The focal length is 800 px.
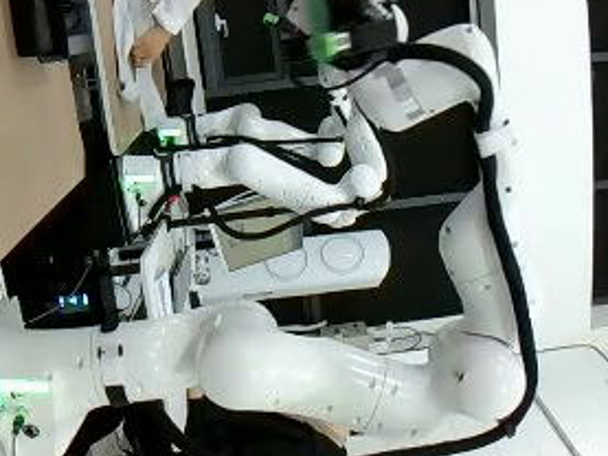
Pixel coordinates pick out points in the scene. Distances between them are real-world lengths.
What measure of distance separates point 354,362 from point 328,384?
45 mm

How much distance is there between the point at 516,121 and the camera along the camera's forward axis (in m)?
4.795

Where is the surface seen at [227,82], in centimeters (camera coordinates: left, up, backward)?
(46.8, 90.0, -481.5)

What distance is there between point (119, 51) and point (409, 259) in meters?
3.521

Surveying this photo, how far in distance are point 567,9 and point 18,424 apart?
445.2 centimetres

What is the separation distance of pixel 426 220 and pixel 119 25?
11.215ft

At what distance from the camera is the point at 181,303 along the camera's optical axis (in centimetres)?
252.5

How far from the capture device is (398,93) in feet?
3.316

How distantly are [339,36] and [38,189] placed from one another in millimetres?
388

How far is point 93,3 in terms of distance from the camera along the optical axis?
1916 millimetres

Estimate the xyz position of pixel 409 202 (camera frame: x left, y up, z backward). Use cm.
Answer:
(-70.0, 17.2, -526.1)

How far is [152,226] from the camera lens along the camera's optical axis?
2297 millimetres

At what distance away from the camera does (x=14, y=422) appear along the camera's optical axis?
97.8 cm

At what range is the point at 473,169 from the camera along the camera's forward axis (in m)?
5.224

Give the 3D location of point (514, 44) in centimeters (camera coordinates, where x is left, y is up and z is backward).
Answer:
(-127.8, 112.9, -465.6)

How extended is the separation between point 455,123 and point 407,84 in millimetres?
4236

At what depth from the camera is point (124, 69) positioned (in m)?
2.237

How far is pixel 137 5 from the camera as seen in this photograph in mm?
2505
